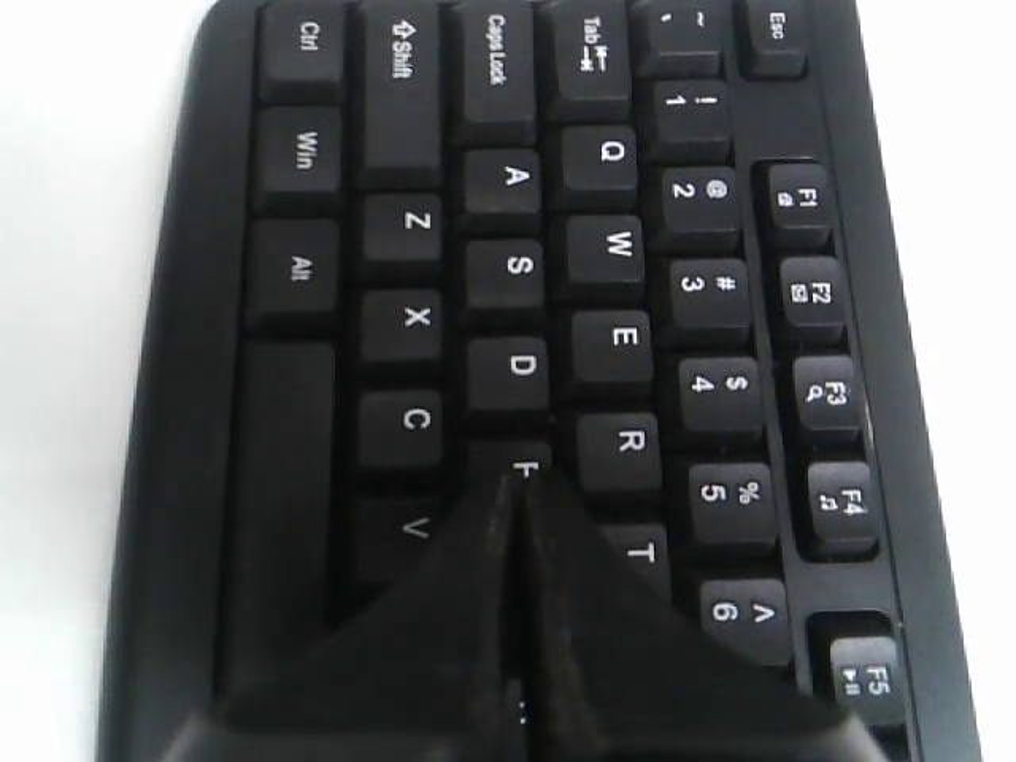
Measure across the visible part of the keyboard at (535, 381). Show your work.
Actual size ≈ 14.2 cm
Edges: (138, 381), (916, 381)
Apparent size = 916 − 138 = 778 px
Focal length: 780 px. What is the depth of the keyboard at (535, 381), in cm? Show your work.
Distance = focal length × actual size ÷ apparent size = 780 × 14.2 ÷ 778 = 14.2 cm
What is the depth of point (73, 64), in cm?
17.1
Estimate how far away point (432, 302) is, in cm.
14.3
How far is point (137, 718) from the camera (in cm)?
12.7
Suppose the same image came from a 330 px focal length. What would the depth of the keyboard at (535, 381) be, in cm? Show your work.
Distance = focal length × actual size ÷ apparent size = 330 × 14.2 ÷ 778 = 6.0 cm
